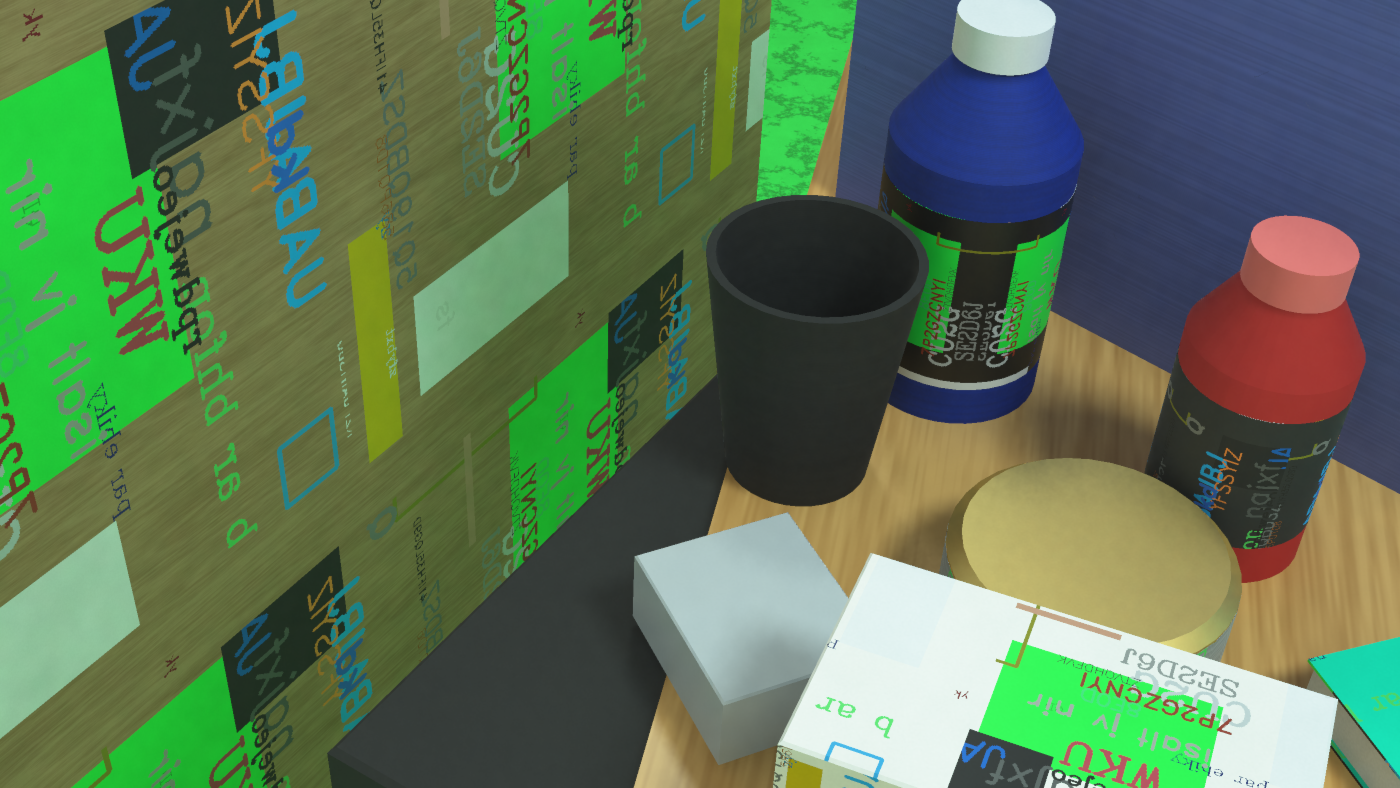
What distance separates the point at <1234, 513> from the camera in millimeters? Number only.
531
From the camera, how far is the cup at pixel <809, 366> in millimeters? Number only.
520
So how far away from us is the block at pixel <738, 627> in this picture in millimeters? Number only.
489
